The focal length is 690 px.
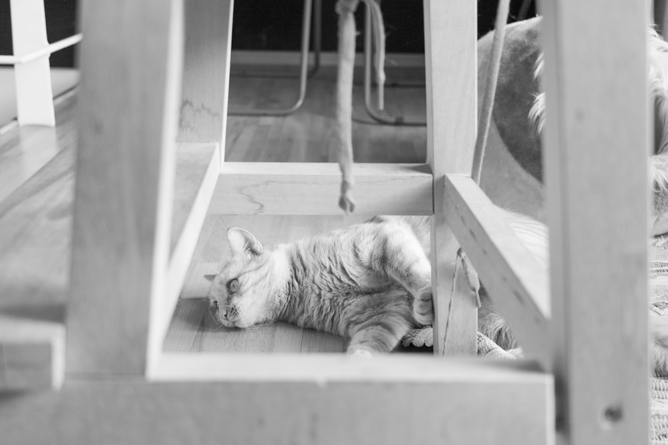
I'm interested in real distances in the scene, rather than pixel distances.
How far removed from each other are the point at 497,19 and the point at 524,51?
96 centimetres

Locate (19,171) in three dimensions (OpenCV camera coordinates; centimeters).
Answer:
(-83, -13, 182)

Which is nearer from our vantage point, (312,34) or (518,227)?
(518,227)

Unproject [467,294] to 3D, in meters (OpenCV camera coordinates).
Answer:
(0.18, 0.10, 0.93)

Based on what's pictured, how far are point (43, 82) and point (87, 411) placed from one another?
6.61 feet

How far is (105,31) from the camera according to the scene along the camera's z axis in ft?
1.33

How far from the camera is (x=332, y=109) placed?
3.09m

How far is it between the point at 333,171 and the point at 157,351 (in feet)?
1.73

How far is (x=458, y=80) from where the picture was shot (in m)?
0.86

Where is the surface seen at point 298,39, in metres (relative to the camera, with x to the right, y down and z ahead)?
(-0.20, -1.04, 3.90)

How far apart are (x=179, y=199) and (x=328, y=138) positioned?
1.94m

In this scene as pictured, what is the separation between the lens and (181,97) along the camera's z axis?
36.8 inches

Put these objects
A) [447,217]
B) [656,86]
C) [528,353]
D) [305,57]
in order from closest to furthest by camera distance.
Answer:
1. [528,353]
2. [447,217]
3. [656,86]
4. [305,57]

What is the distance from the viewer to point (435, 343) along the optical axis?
0.98 metres

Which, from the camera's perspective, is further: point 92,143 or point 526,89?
point 526,89

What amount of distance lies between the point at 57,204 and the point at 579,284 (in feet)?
1.56

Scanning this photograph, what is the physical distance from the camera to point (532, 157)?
147 centimetres

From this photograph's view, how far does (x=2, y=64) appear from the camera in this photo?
8.68ft

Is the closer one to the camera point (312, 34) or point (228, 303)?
point (228, 303)

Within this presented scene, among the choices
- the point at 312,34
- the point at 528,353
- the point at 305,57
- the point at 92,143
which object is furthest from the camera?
the point at 312,34

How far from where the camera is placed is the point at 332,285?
4.16ft

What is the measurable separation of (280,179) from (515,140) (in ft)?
2.35

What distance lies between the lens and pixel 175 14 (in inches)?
16.1
